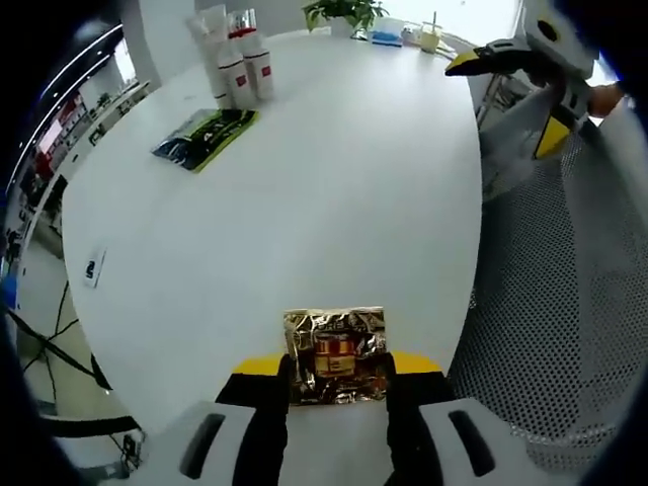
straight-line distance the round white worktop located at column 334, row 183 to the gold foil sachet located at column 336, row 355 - 4.9in
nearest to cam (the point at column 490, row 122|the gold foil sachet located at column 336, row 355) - the gold foil sachet located at column 336, row 355
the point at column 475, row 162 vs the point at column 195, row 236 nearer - the point at column 195, row 236
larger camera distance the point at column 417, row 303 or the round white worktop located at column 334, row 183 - the round white worktop located at column 334, row 183
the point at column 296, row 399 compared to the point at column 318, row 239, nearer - the point at column 296, row 399
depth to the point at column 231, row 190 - 6.3in
